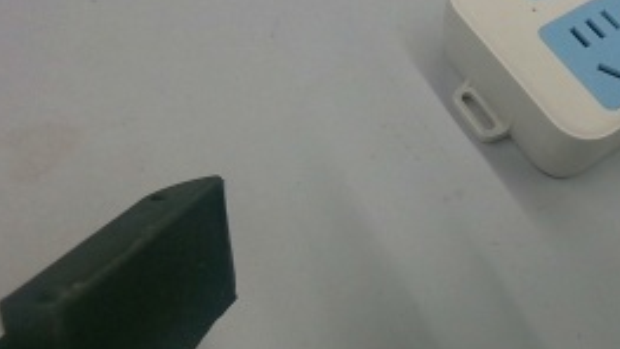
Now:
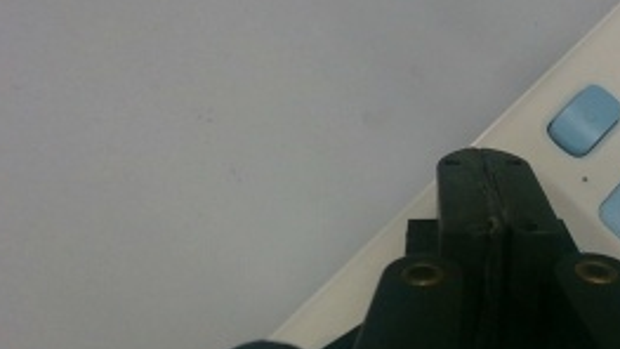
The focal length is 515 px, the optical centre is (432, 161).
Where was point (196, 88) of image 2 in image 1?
out of view
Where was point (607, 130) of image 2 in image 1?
out of view
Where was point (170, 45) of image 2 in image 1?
out of view
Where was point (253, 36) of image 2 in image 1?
out of view
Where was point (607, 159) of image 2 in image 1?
out of view
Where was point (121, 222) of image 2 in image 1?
out of view
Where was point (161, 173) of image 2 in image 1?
out of view
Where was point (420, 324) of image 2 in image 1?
on the gripper
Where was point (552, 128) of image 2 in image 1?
out of view
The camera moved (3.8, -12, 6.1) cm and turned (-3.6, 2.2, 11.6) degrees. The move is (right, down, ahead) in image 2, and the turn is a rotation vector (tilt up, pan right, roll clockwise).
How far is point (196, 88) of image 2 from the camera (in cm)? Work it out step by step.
Same point in image 1: out of view, so can't triangulate
Estimated depth ~ 15.8 cm
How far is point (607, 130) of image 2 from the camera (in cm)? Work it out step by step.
Same point in image 1: out of view, so can't triangulate
Estimated depth ~ 12.0 cm
